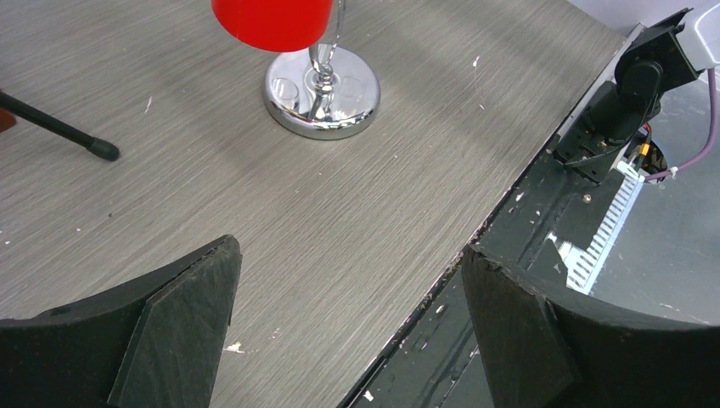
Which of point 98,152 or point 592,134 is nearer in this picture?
point 98,152

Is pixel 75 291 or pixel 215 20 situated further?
pixel 215 20

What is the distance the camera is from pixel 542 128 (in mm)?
506

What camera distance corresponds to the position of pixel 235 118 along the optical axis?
1.418ft

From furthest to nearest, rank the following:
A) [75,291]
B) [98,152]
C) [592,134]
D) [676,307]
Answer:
[592,134], [676,307], [98,152], [75,291]

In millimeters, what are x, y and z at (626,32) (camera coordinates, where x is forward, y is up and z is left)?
(684, 324, -502)

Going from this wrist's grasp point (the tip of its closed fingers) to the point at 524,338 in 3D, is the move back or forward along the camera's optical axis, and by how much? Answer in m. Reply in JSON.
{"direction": "back", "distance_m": 0.054}

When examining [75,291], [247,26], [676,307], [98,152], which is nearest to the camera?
[247,26]

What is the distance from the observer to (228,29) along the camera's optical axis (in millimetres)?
244

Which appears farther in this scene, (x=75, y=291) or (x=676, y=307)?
(x=676, y=307)

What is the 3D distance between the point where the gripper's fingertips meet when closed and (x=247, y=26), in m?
0.17

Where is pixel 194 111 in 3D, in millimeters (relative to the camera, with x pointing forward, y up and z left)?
(428, 109, 194)

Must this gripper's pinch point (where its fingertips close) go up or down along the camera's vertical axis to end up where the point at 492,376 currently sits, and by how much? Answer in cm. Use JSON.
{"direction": "down", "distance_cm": 3.6}

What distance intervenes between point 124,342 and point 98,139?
0.37m

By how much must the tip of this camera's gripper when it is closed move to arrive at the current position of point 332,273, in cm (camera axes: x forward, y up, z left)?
(21.8, -5.0, 2.4)

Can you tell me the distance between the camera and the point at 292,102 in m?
0.43

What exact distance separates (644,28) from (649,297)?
53.3 cm

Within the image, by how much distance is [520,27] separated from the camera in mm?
605

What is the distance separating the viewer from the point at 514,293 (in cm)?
10.1

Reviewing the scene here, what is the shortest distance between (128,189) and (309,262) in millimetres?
200

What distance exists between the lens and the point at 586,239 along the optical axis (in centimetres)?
43.1

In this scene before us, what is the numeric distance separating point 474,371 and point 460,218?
161 millimetres

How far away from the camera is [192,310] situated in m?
0.10

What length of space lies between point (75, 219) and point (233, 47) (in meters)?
0.28

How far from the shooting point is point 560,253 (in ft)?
1.37

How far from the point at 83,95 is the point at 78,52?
7.0 cm

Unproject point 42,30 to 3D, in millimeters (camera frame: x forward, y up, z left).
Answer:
(446, 214, 389)
